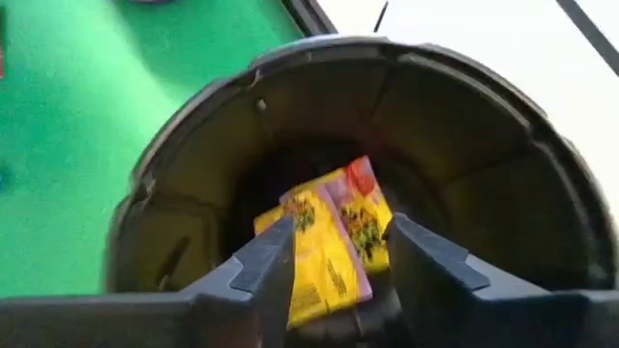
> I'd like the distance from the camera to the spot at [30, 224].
Roughly 23.2 centimetres
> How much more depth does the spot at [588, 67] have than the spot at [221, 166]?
Roughly 108.9 centimetres
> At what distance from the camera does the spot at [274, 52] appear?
Roughly 12.1 centimetres
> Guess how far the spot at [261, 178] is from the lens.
Roughly 21.2 centimetres
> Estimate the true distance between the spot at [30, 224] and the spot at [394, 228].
Roughly 27.4 centimetres
